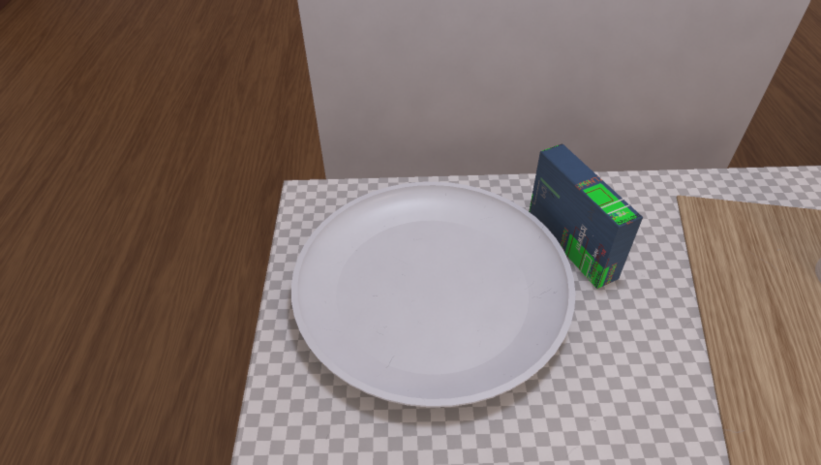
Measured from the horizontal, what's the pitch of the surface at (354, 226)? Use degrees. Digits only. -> 24
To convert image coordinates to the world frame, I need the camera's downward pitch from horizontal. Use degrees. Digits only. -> 47
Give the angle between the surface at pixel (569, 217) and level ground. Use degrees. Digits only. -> 90
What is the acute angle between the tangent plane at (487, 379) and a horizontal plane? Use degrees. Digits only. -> 23
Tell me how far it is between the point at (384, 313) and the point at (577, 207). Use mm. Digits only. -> 166
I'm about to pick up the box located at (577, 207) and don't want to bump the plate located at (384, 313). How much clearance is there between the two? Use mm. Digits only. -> 9
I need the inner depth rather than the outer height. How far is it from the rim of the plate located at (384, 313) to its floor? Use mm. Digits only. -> 17
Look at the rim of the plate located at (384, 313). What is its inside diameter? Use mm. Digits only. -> 203
